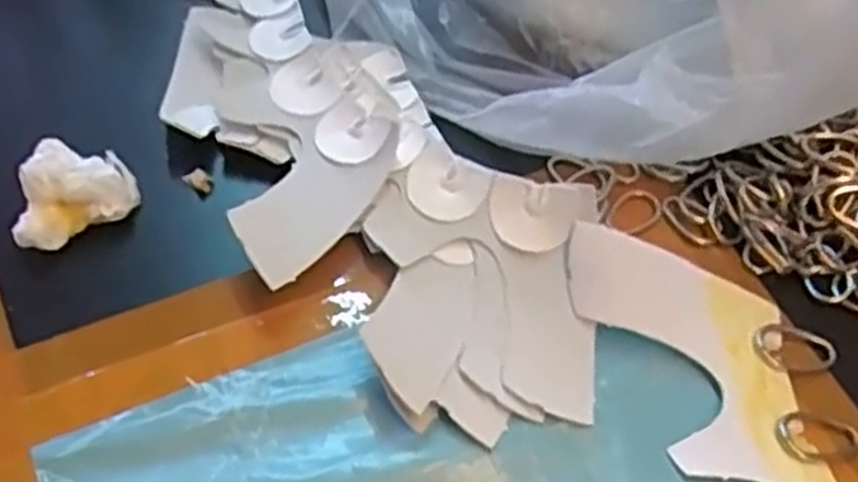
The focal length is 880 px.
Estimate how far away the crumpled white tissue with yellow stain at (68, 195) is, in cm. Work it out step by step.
Endpoints: (22, 195), (141, 195)
True size ≈ 4.8 cm
Apparent size = 141 − 22 = 119 px
Depth = focal length × true size / apparent size = 880 × 4.8 / 119 = 35.5 cm
